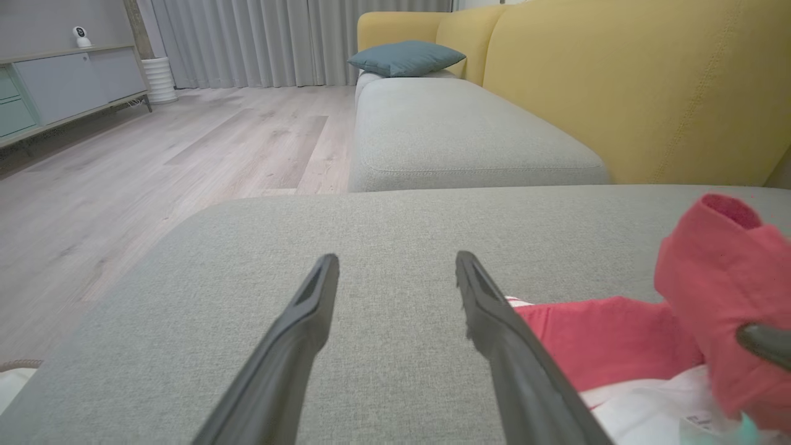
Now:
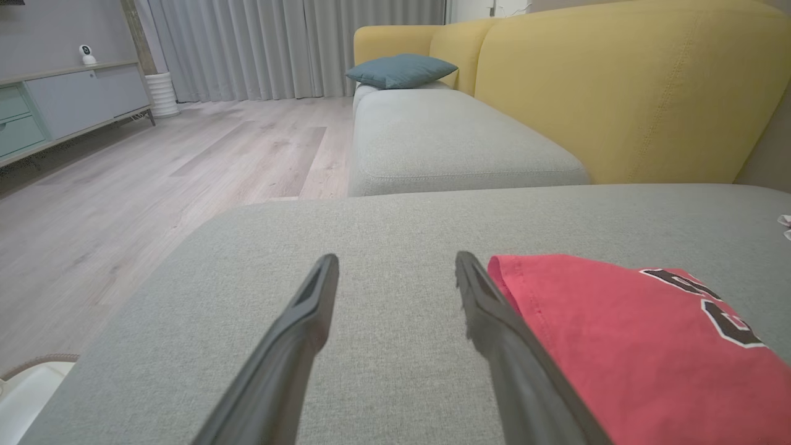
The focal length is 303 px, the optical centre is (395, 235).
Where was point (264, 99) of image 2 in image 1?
[264, 87]
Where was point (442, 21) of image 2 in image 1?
[449, 8]
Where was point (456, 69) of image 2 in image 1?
[464, 57]
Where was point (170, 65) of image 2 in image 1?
[169, 49]
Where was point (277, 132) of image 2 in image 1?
[276, 121]
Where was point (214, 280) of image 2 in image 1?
[186, 293]
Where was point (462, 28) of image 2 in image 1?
[471, 15]
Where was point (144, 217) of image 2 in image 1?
[135, 208]
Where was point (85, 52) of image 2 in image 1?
[79, 34]
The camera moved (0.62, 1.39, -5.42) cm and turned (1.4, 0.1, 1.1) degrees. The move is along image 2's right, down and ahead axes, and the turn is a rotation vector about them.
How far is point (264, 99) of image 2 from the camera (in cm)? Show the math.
In image 1: (264, 87)
Lens distortion: small
With the camera's turn undone = (264, 87) rotated by (-1.4, -0.1, -1.1) degrees = (262, 98)
Parallax in x = 262 − 264 = -2 px, too small to triangulate
Depth ≈ 341.6 cm
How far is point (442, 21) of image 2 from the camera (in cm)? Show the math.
In image 1: (449, 8)
Lens distortion: small
With the camera's turn undone = (449, 8) rotated by (-1.4, -0.1, -1.1) degrees = (443, 18)
Parallax in y = 18 − 21 = -3 px, too small to triangulate
Depth ≈ 318.4 cm
